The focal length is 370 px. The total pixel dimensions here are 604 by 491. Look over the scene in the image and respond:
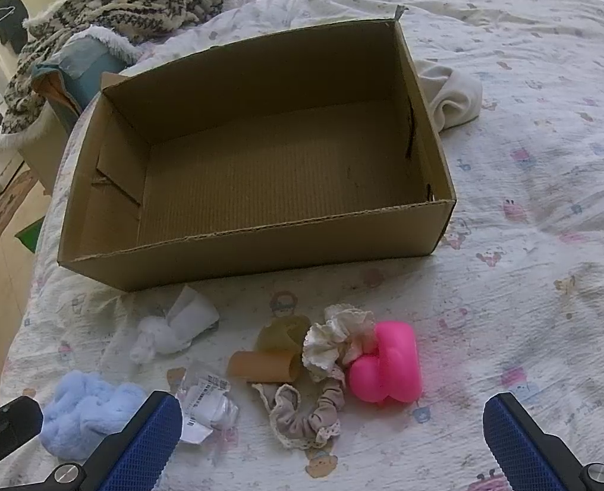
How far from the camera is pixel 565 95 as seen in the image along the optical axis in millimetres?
383

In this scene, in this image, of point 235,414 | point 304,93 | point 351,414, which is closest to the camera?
point 351,414

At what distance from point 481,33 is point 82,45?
2.632 feet

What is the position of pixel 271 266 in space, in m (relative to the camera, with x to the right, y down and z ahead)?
(-0.023, 0.015, 0.279)

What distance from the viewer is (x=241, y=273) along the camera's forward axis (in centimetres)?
29.3

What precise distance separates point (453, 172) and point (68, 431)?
1.255ft

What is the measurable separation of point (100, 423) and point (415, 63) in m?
0.45

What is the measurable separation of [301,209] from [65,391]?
0.24 m

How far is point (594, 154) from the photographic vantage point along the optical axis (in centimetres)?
29.4

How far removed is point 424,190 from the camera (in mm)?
267

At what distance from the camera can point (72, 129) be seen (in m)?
0.59

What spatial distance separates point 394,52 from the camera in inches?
11.39

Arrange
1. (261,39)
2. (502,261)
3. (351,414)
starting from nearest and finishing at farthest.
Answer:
1. (351,414)
2. (502,261)
3. (261,39)

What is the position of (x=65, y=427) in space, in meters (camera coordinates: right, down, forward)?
(-0.156, 0.109, 0.177)

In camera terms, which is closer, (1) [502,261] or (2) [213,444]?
(2) [213,444]

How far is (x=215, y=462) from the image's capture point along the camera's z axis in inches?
7.69

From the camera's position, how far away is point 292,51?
294mm

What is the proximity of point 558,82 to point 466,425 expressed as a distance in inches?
20.34

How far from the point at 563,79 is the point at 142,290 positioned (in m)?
0.63

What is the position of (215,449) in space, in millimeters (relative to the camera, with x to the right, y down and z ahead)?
(-58, 128, 204)

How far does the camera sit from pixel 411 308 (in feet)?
0.78

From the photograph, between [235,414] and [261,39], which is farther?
[261,39]

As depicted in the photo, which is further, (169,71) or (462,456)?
(169,71)
